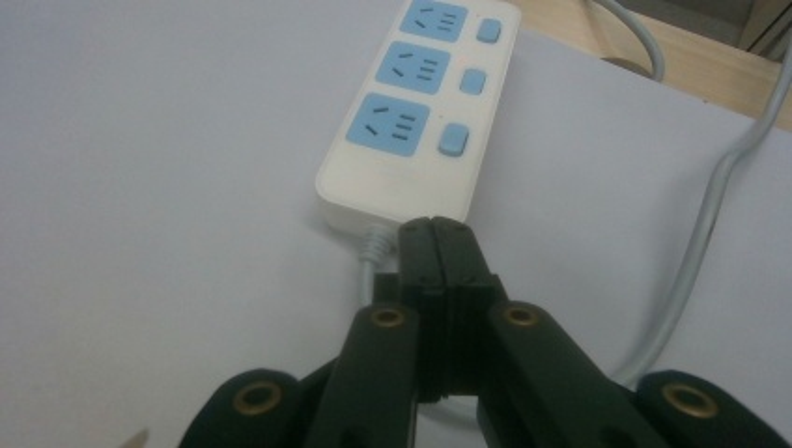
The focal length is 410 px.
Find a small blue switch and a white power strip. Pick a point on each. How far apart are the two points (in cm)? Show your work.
Small blue switch: at (454, 133), depth ≈ 19.6 cm
White power strip: at (396, 176), depth ≈ 18.6 cm
Offset across the image ≈ 3.5 cm
Depth offset = 19.6 - 18.6 = 1.0 cm
Straight-line distance = √(offset across the image² + depth offset²) = √(3.5² + 1.0²) = 3.6 cm
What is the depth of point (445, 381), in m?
0.081
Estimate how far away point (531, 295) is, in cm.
19.0
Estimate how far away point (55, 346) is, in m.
0.176
